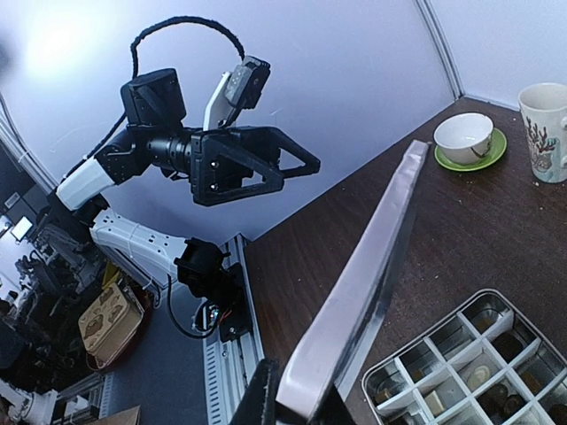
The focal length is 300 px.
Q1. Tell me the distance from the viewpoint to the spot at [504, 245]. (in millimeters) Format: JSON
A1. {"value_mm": 346}

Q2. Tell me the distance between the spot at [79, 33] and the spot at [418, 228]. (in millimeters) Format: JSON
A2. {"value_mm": 775}

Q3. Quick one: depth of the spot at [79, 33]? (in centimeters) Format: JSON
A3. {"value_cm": 45.3}

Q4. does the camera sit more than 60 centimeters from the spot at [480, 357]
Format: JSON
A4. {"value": false}

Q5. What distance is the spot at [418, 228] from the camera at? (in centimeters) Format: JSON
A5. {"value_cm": 46.7}

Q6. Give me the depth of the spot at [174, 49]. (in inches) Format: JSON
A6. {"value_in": 20.9}

